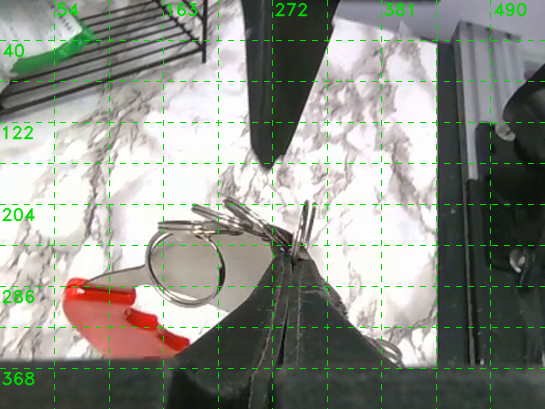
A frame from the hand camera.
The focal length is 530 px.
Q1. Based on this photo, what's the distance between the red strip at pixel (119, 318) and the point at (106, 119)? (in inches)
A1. 15

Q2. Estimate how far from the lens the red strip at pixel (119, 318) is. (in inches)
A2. 7

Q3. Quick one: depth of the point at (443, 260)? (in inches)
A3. 19

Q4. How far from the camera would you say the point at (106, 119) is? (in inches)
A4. 21

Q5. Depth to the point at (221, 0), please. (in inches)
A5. 27

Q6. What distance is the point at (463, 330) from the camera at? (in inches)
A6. 18

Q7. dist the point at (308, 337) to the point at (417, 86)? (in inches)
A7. 23

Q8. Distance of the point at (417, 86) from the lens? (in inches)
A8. 25

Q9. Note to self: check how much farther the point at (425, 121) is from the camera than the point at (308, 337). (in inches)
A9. 20

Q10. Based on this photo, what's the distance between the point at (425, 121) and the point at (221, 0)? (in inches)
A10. 12

